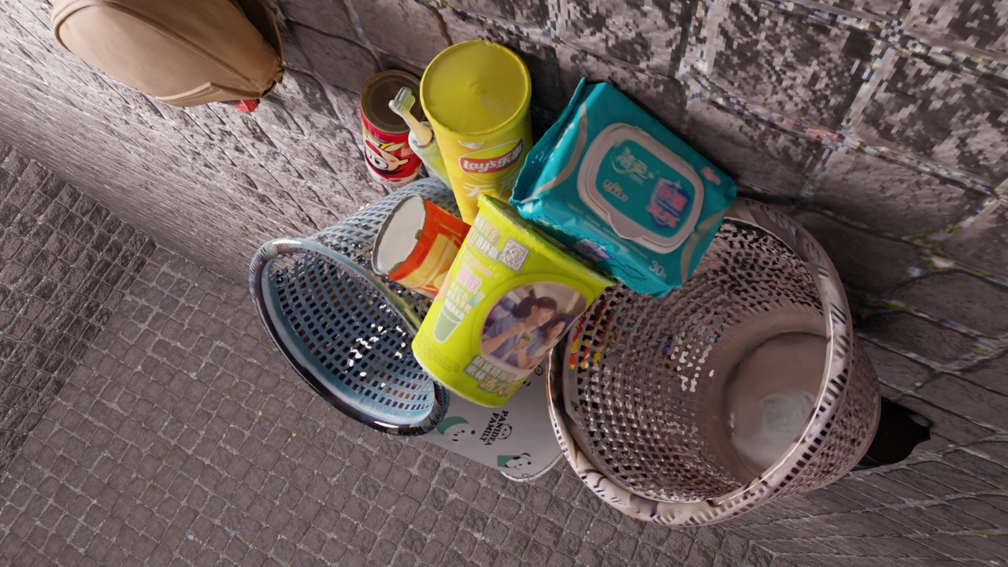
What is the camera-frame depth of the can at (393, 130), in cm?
61.8
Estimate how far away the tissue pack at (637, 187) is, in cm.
46.5
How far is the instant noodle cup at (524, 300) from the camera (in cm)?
51.1
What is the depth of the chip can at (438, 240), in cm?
60.6
